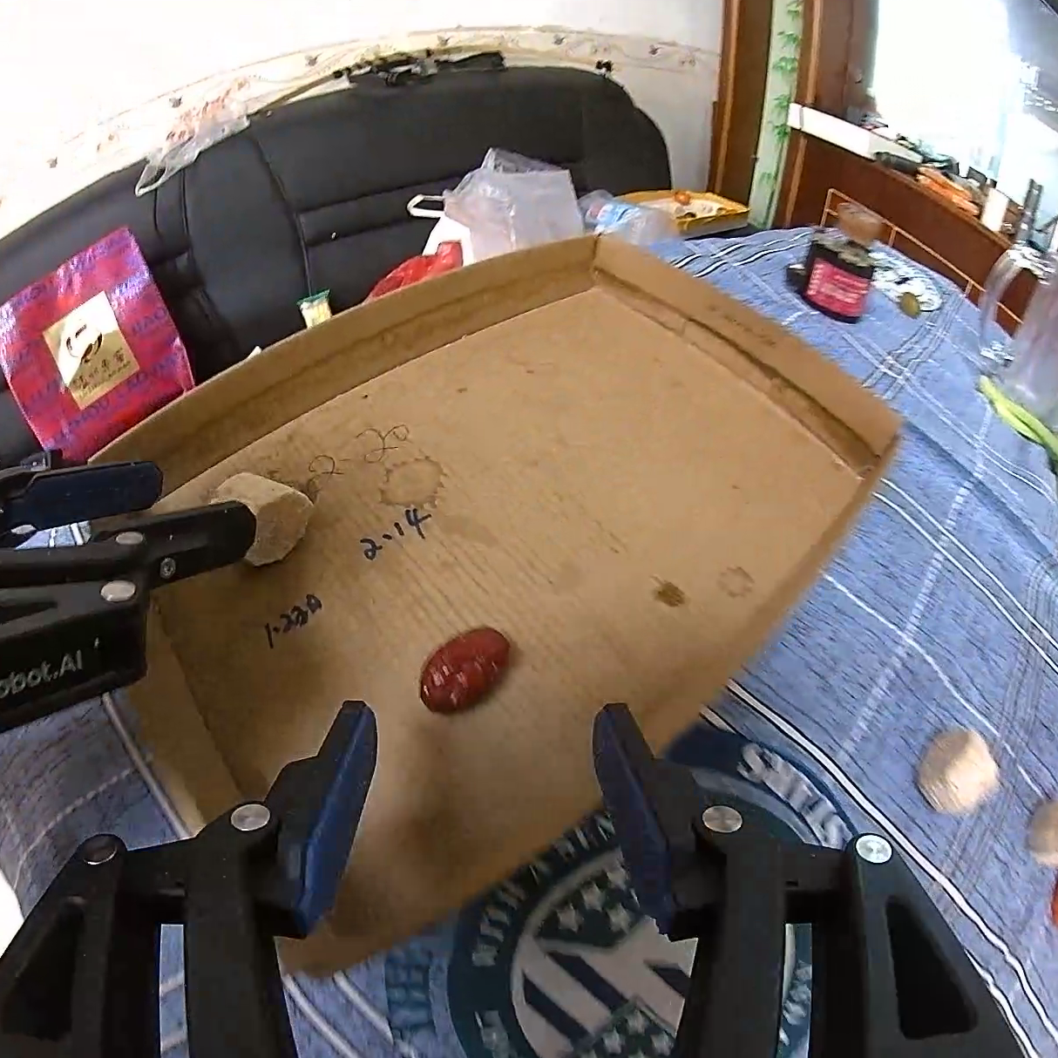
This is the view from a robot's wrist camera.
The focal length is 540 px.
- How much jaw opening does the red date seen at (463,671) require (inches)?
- 0.7 in
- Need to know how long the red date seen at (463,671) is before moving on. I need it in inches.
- 1.2 in
